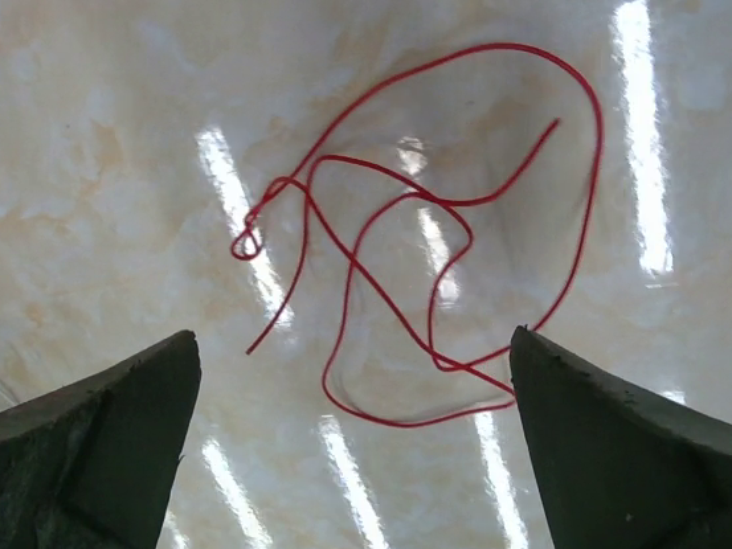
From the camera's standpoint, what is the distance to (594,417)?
97 millimetres

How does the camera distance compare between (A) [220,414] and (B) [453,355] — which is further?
(A) [220,414]

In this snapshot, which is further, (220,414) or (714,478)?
(220,414)

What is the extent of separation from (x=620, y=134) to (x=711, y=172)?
0.032m

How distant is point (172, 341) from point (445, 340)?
0.399 feet

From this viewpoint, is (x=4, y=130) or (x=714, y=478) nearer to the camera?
(x=714, y=478)

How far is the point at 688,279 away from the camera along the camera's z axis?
184 millimetres

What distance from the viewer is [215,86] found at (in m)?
0.194

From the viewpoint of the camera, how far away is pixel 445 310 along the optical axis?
0.212m

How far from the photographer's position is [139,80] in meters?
0.200

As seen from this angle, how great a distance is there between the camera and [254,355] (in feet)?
0.810

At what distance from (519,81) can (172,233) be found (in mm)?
154

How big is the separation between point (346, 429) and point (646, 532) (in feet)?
0.607

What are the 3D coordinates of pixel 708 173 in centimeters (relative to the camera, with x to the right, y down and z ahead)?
(11.3, -3.3, 16.8)

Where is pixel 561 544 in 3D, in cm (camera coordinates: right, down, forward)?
(4.3, 5.9, 11.3)

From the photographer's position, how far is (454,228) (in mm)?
196

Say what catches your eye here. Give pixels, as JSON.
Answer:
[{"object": "separate red cable", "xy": [453, 201]}]

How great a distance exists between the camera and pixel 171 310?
247mm
